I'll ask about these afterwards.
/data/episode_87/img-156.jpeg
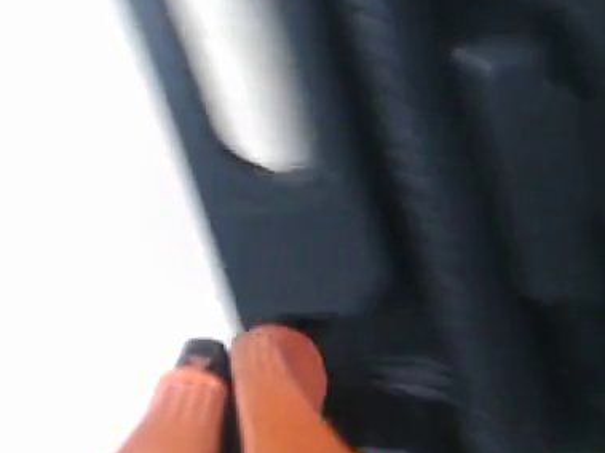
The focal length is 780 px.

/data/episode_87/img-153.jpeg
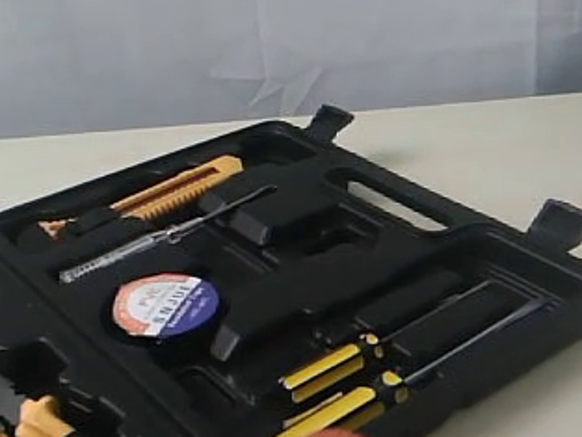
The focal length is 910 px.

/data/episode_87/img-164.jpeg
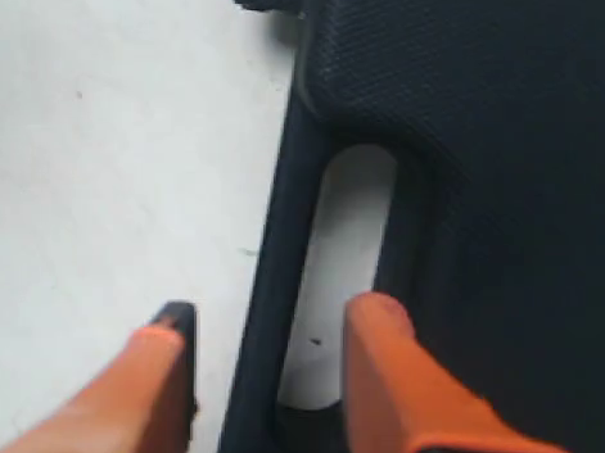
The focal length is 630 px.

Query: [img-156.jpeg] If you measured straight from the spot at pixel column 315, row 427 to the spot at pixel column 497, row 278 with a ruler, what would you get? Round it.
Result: roughly 2 in
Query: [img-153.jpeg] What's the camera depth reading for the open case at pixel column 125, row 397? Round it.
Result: 15 in, roughly.
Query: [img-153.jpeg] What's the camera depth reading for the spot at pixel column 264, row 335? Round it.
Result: Maybe 17 in.
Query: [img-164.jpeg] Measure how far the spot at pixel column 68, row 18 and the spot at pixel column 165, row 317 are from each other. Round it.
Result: Approximately 5 in.
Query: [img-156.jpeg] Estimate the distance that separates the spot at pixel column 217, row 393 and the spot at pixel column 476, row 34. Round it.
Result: I get 3 in.
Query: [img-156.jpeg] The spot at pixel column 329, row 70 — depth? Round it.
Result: 5 in from the camera.
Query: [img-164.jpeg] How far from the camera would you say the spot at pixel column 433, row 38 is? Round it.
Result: About 6 in from the camera.
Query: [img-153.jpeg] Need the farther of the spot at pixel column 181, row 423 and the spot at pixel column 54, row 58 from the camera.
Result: The spot at pixel column 54, row 58 lies farther out.
